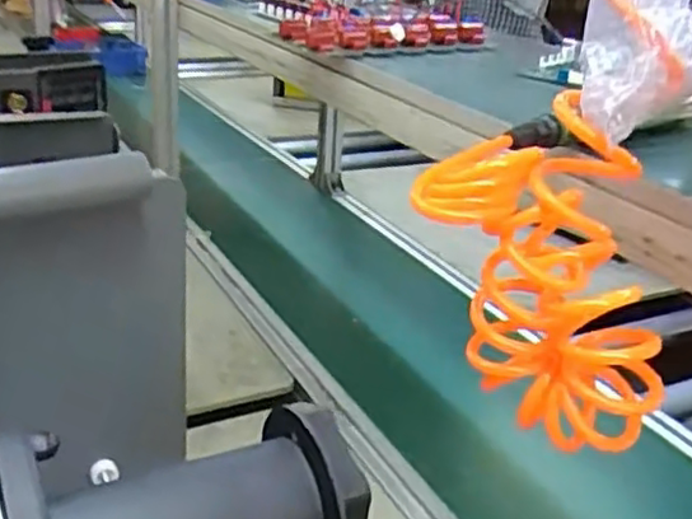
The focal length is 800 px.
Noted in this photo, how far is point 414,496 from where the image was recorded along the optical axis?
83.1 cm

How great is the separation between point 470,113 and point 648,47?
0.921 ft

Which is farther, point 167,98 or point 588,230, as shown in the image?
point 167,98

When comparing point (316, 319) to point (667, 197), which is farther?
point (316, 319)

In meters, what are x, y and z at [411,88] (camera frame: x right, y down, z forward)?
(0.061, -0.162, 0.753)

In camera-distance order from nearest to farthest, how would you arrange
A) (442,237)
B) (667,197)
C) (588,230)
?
(588,230), (667,197), (442,237)

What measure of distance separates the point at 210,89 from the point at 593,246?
2252mm

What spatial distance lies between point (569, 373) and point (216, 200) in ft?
3.827

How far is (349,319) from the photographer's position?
1.133 meters

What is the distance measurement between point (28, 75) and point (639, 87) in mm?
1289

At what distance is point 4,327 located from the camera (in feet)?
1.365

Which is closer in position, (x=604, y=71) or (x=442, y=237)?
(x=604, y=71)

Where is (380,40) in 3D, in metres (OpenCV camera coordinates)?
(0.038, -0.244, 0.882)

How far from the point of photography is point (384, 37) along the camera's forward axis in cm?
87.7

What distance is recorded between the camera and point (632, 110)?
419 mm

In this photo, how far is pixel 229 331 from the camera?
3.550ft

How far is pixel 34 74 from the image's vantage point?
1.450 meters

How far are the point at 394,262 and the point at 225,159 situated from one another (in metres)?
0.628

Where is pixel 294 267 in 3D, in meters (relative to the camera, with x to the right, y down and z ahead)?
(-0.084, 0.013, 1.296)

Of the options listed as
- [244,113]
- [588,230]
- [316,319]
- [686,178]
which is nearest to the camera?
[588,230]

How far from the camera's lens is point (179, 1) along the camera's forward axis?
130.5 centimetres

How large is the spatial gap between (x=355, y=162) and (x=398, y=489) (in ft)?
3.832

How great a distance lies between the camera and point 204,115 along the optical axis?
2053 mm
